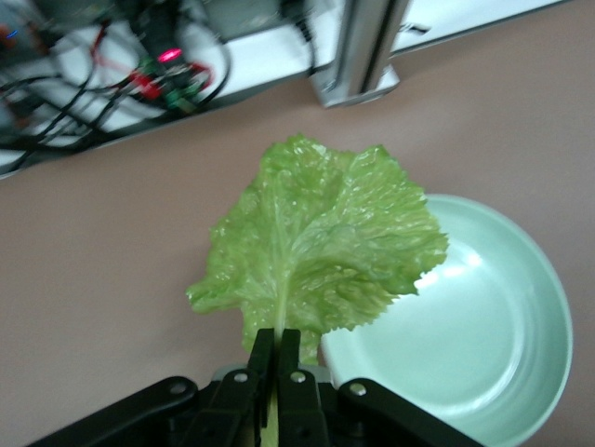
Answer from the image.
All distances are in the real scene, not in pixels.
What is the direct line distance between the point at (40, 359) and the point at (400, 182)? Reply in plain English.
My estimate is 30.2 cm.

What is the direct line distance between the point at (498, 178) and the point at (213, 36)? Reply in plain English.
My estimate is 32.6 cm.

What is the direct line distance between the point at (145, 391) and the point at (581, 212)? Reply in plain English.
My estimate is 39.3 cm.

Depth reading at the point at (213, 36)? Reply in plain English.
Around 38.2 cm.

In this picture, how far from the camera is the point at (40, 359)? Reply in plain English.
Roughly 28.2 cm from the viewpoint.

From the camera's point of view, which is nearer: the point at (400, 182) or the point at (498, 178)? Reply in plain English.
The point at (400, 182), by the look of it.

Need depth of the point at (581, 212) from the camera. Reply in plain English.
It's roughly 33.8 cm from the lens.

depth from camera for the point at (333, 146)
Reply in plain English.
Looks like 34.9 cm.

